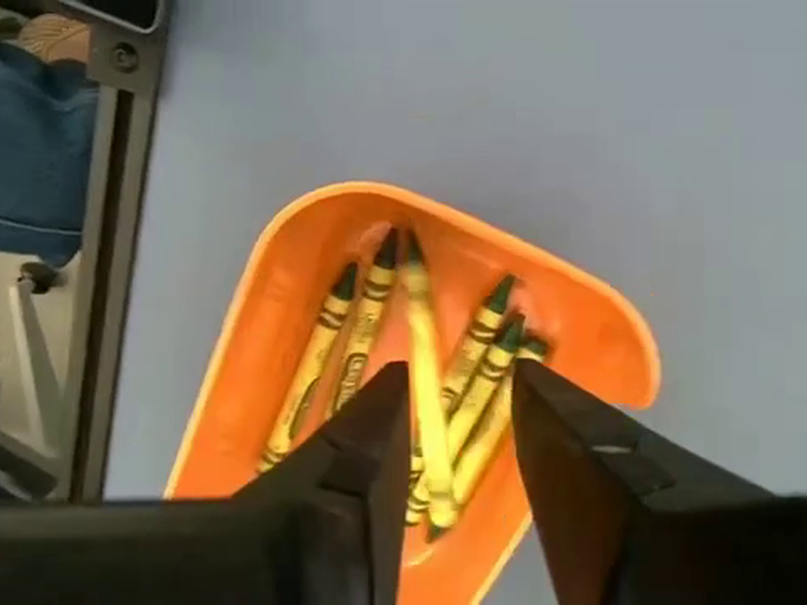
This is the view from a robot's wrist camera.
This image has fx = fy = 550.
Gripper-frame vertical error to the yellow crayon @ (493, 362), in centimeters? down 2.9 cm
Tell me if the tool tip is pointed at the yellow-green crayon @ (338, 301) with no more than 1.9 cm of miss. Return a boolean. false
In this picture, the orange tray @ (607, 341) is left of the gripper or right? right
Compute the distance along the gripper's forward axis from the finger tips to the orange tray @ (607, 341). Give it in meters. 0.044 m
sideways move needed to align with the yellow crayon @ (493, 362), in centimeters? right 1.8 cm
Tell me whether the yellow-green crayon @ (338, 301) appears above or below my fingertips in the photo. above
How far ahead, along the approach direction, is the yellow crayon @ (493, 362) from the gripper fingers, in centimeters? 7.1 cm
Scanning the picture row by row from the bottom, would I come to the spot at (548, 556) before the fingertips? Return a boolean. true
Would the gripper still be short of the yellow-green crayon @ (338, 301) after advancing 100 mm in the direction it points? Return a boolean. false
